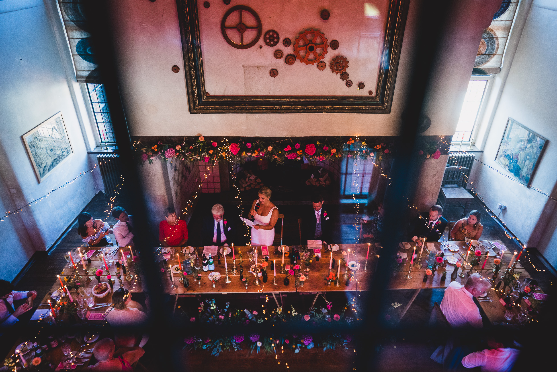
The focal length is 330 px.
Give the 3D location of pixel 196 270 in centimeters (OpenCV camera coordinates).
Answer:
(-115, 119, 466)

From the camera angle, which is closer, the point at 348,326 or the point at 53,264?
the point at 348,326

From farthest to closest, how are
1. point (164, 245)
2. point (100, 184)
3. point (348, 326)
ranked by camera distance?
1. point (100, 184)
2. point (164, 245)
3. point (348, 326)

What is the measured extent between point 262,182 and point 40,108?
502 cm

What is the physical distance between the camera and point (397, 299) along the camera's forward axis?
5340mm

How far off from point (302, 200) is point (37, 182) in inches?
219

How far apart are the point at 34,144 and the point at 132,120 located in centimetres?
221

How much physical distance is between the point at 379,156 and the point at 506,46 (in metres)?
4.31

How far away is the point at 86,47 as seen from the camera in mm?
7438

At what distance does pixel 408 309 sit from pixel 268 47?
4.70 metres

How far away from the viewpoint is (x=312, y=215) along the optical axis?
19.0 feet

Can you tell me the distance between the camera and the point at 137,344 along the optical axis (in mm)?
4113

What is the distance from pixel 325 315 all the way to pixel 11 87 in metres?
6.41

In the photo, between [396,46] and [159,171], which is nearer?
[396,46]

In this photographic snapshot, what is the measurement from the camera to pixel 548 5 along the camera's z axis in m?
6.23

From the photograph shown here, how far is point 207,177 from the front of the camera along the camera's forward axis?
8.60 m

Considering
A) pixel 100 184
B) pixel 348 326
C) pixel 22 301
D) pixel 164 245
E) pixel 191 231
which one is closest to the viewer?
pixel 348 326

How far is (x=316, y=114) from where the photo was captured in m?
5.68

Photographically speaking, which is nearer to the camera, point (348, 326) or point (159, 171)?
point (348, 326)

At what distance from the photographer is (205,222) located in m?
5.61

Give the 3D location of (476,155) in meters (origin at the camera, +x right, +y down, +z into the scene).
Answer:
(4.96, -0.77, 8.26)

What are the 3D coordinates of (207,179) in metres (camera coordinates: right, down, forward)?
(-1.84, -0.18, 8.60)

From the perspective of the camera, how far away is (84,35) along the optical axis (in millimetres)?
7453
